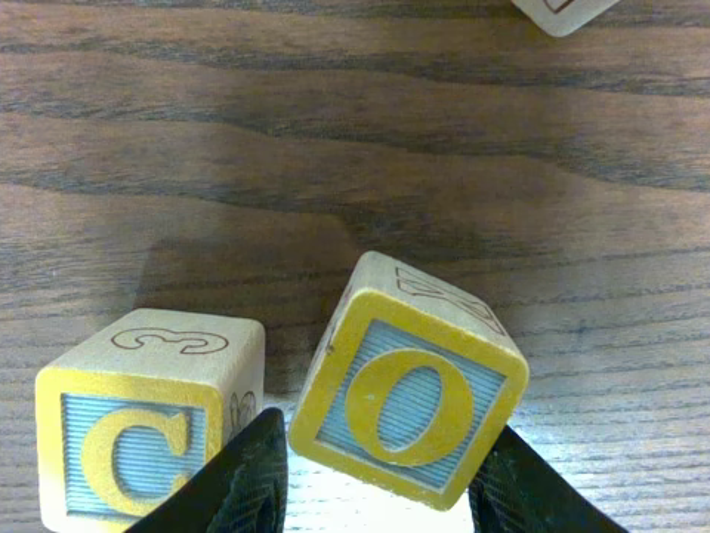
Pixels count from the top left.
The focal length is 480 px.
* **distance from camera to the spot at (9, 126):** 4 in
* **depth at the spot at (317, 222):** 4 in
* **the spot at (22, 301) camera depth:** 4 in
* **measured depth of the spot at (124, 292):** 4 in
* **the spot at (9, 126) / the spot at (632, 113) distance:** 5 in
